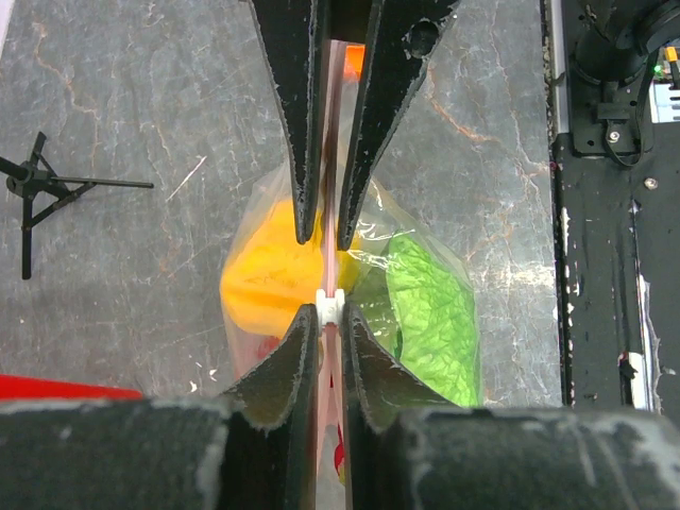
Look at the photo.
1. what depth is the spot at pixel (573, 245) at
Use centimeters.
42.5
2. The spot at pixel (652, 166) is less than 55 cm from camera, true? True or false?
true
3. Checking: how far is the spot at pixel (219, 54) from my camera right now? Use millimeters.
557
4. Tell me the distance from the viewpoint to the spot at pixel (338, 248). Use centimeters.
16.3
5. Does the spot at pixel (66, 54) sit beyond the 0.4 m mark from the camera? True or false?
true
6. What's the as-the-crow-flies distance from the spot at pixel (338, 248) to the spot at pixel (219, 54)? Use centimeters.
48.5
